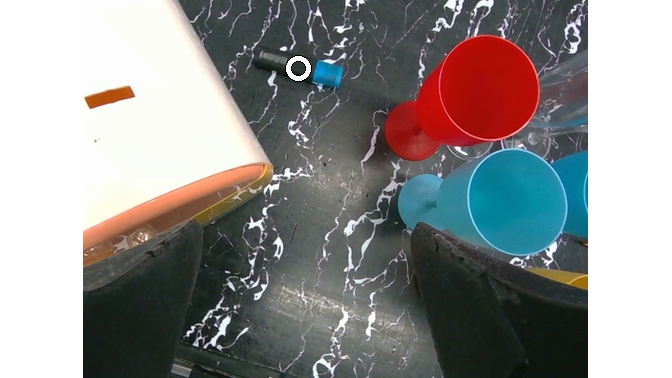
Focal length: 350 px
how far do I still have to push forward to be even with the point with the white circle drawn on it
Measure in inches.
About 11.4 inches, forward only.

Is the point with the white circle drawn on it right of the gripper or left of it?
Left, that's it.

